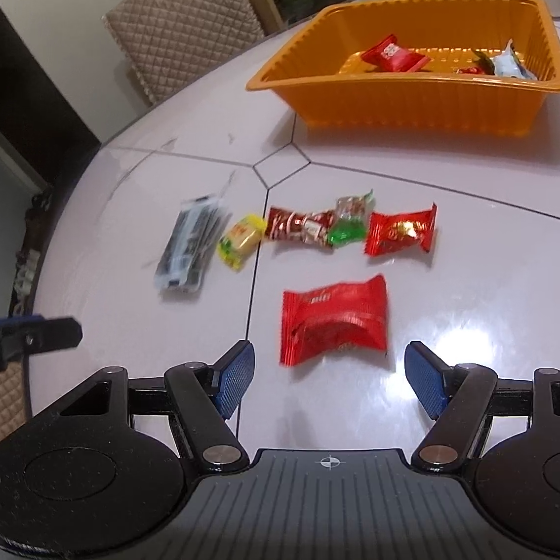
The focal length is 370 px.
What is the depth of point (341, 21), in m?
0.397
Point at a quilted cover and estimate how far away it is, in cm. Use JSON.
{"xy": [186, 21], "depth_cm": 90.7}
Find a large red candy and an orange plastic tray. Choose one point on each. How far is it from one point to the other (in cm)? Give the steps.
Large red candy: at (320, 320), depth ≈ 20.1 cm
Orange plastic tray: at (318, 86), depth ≈ 28.8 cm
Offset in the image plane ≈ 17.9 cm
Depth offset = 28.8 − 20.1 = 8.7 cm
Total distance = √(offset in the image plane² + depth offset²) = √(17.9² + 8.7²) = 19.9 cm
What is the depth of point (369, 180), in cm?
28.9
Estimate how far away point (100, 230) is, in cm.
38.9
